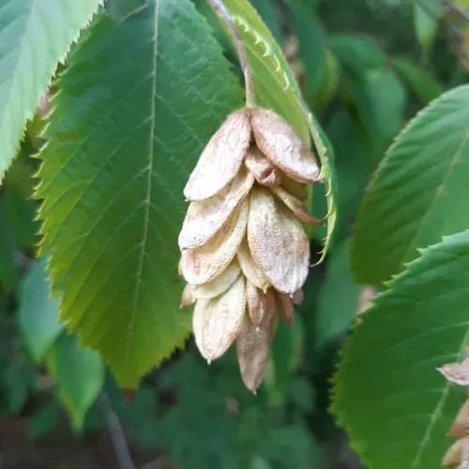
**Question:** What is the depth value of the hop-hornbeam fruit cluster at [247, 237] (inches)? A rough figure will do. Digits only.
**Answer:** 8

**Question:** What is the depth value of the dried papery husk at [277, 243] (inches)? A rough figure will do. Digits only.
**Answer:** 8

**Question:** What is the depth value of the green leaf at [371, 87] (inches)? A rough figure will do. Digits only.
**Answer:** 17

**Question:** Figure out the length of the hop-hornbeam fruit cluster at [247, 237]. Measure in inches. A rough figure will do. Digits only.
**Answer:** 2

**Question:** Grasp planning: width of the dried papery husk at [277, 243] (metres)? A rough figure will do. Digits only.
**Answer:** 0.01

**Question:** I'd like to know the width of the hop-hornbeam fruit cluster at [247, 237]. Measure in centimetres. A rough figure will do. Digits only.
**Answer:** 2

